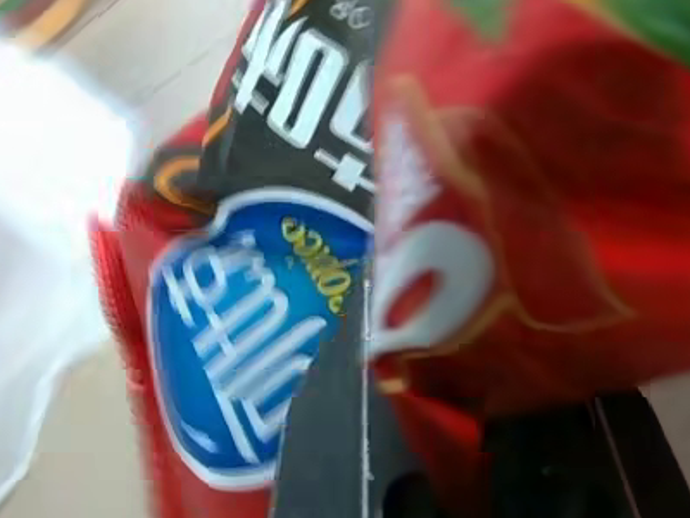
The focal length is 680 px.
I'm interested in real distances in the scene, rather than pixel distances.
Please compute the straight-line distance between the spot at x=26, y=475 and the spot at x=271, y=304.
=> 160mm
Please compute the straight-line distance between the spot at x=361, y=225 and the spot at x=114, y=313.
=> 65mm
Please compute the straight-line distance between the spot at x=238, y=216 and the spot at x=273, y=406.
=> 31mm
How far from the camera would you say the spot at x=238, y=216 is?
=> 110mm
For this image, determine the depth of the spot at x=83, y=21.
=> 354mm
